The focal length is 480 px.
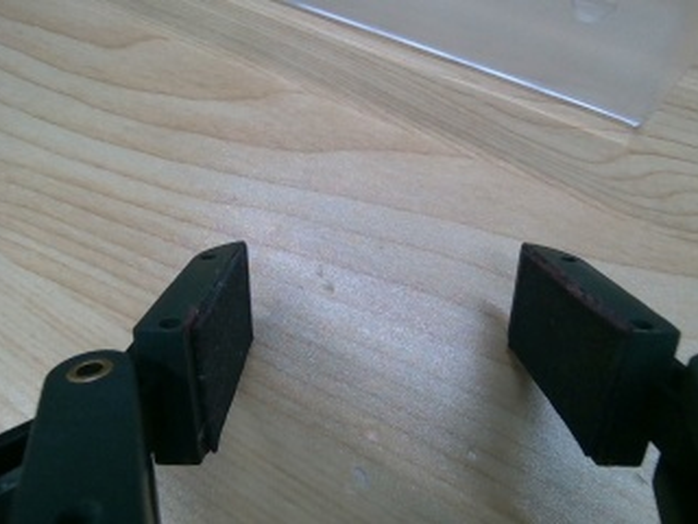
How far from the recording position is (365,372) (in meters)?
0.11

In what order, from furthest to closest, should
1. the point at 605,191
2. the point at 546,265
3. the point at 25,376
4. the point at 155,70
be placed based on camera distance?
the point at 155,70
the point at 605,191
the point at 25,376
the point at 546,265

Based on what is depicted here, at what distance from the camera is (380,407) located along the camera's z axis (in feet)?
0.34

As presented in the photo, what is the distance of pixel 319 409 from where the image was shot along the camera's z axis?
102mm

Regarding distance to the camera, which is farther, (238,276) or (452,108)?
(452,108)

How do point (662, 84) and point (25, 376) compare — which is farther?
point (662, 84)

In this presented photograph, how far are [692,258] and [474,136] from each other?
0.07 m

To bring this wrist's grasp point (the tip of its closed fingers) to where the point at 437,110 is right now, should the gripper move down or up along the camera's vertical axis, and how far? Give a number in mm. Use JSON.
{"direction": "up", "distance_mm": 53}

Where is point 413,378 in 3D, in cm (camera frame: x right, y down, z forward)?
(1.4, 2.6, 10.6)

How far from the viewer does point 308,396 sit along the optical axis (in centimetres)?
10.3

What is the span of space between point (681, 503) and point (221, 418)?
0.07m

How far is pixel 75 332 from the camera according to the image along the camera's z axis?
11.0cm

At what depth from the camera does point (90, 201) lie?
128mm

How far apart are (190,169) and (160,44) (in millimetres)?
57

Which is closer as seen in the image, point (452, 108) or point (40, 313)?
point (40, 313)

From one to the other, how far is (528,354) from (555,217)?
0.04 meters

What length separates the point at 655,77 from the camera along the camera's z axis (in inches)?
5.72

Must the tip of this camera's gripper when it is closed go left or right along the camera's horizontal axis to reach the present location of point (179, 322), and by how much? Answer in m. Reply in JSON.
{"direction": "left", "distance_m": 0.031}

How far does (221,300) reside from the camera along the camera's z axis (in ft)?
0.25

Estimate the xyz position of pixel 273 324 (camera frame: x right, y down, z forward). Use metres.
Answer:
(-0.018, 0.015, 0.112)

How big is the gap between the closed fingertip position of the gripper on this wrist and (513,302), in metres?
0.03

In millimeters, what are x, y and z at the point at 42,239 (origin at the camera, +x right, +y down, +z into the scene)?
(-80, -6, 122)

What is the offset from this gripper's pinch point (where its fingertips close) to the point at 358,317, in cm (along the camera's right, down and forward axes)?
(-0.5, 0.7, 0.0)

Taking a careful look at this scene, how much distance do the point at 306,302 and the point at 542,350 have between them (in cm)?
5.4

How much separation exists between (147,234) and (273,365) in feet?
0.16

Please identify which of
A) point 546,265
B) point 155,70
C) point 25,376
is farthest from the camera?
point 155,70

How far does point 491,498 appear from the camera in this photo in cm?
9.4
